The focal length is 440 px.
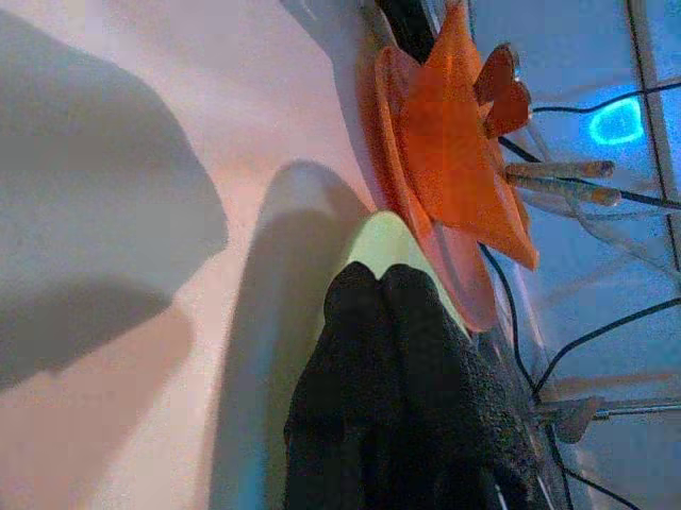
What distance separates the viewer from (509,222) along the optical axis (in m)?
0.244

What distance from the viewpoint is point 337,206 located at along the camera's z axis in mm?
180

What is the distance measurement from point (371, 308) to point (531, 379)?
0.566m

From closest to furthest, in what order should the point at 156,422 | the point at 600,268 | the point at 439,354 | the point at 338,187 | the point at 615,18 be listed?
the point at 439,354 < the point at 156,422 < the point at 338,187 < the point at 615,18 < the point at 600,268

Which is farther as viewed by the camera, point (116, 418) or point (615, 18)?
point (615, 18)

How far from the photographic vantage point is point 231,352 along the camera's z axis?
0.356 ft

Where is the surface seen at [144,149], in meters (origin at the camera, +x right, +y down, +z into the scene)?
(-0.047, -0.025, 0.099)

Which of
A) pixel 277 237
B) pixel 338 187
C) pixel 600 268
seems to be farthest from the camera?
pixel 600 268

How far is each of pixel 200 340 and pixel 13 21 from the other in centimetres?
7.3

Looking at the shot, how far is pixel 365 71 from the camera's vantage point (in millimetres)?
248

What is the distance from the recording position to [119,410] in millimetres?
81

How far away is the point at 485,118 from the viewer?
0.224m

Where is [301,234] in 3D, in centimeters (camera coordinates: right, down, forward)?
(-1.5, -0.8, 15.0)

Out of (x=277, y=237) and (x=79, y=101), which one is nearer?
(x=79, y=101)

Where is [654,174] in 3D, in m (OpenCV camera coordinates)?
(0.317, -0.086, 0.443)

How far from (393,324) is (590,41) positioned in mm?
455

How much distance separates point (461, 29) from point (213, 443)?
0.227 m

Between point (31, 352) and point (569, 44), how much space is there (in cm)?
48.6

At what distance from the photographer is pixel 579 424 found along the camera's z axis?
505 millimetres

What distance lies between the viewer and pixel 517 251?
0.854 feet

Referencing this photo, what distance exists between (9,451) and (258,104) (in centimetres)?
11.6

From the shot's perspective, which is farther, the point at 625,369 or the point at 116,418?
the point at 625,369

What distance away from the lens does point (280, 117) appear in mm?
157
